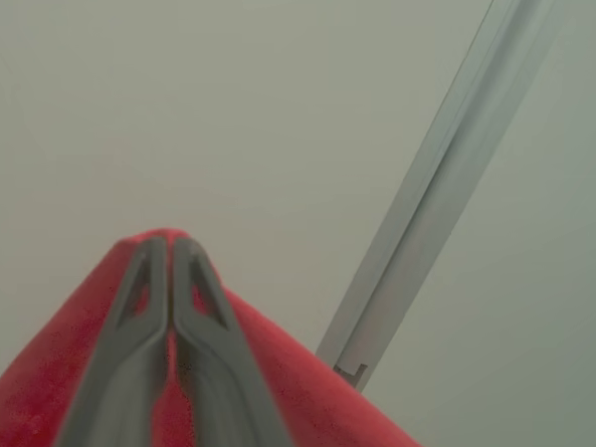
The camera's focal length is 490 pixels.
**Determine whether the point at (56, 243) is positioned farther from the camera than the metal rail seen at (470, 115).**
No.

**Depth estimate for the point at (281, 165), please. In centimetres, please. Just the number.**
42.1

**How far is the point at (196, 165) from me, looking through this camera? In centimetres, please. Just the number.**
39.2

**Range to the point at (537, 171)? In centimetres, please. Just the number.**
52.8

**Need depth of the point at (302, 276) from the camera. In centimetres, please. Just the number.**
46.1

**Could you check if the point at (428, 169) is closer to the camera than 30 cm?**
No.

